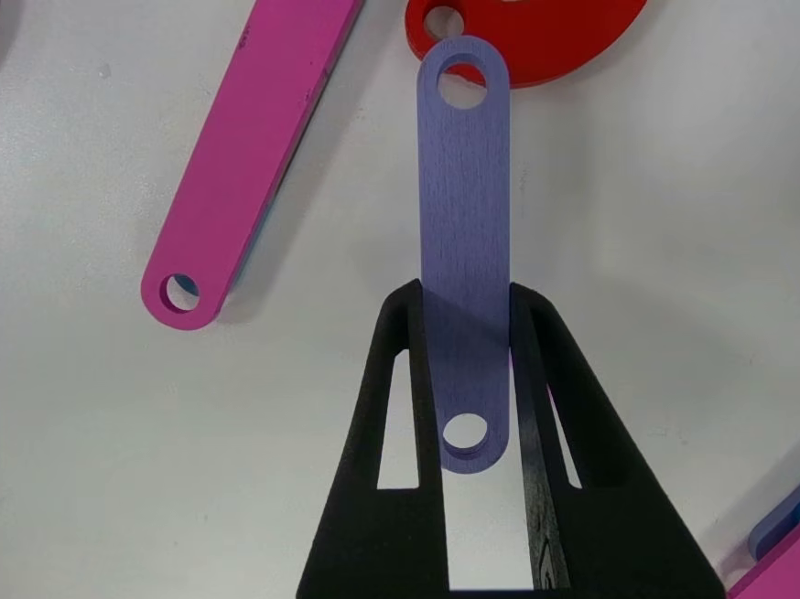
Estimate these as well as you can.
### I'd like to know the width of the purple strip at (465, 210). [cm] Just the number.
1.8

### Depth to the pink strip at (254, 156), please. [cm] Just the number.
13.6

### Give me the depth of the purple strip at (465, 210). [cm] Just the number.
11.8

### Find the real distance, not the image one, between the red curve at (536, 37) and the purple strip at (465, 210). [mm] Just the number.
50

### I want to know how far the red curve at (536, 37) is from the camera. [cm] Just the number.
13.5

